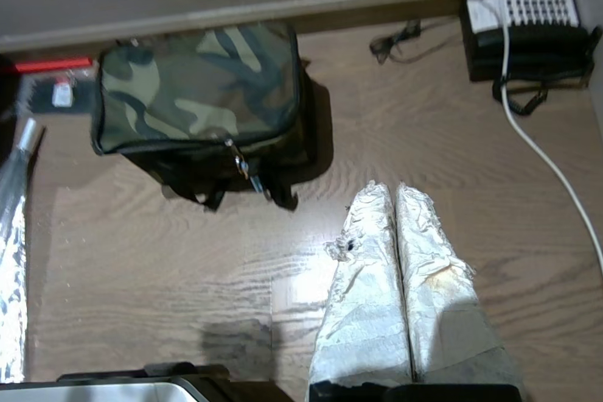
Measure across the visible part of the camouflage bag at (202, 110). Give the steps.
Actual span ≈ 28.9 cm
Opposite edges: (200, 31), (205, 205)
Span in the image = √((205 − 200)² + (205 − 31)²) = 174 px
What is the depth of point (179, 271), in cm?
68.9
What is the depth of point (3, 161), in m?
0.782
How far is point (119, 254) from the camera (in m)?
0.709
